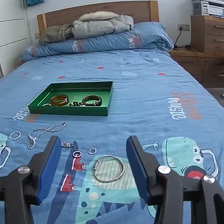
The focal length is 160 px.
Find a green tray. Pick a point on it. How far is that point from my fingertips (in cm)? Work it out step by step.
Where the fingertips would meet: at (95, 140), depth ≈ 12.9 cm
Green tray: at (67, 111), depth ≈ 53.7 cm
Forward = object depth - fingertip depth = 53.7 - 12.9 = 40.8 cm
Right of the fingertips ≈ -9.0 cm
Down from the fingertips ≈ 1.2 cm
Distance = sqrt(forward^2 + right^2 + down^2) = sqrt(40.8^2 + (-9.0)^2 + 1.2^2) = 41.8 cm
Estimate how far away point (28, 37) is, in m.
2.084
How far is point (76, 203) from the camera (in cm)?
26.2
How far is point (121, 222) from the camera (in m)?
0.216
